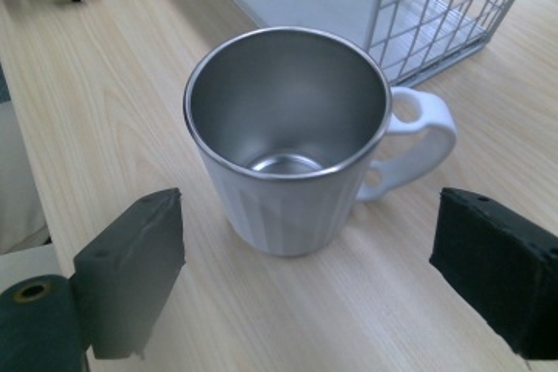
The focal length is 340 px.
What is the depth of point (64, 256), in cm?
21.3
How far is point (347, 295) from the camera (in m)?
0.196
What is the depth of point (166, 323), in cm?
19.2
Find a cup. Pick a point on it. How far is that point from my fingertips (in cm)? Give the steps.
Where the fingertips would meet: pixel (304, 211), depth ≈ 11.2 cm
Cup: pixel (289, 96), depth ≈ 19.4 cm
Forward = object depth − fingertip depth = 19.4 − 11.2 = 8.2 cm
Right of the fingertips ≈ -0.2 cm
Down from the fingertips ≈ -6.0 cm
Total distance = √(forward² + right² + down²) = √(8.2² + (-0.2)² + (-6.0)²) = 10.2 cm
